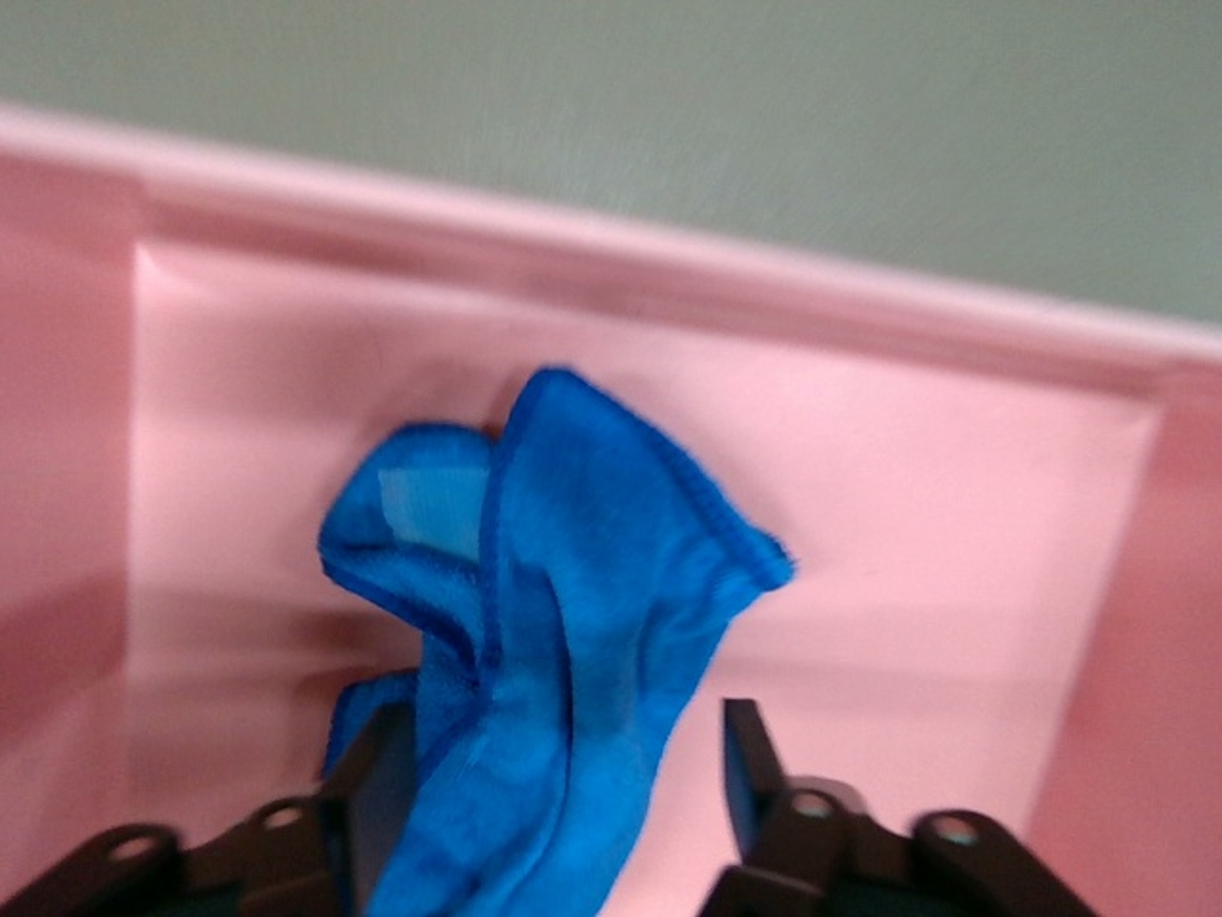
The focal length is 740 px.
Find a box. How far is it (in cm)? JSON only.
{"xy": [982, 467], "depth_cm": 22.5}
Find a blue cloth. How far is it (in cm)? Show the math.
Location: (569, 564)
Edges: (321, 557), (662, 754)
Span in pixels = √((662 - 321)² + (754 - 557)²) = 394 px
Real span ≈ 11.1 cm
Distance = focal length × real span / span in pixels = 740 × 11.1 / 394 = 20.8 cm
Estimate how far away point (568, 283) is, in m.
0.20
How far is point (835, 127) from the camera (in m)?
0.20
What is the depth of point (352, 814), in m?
0.12
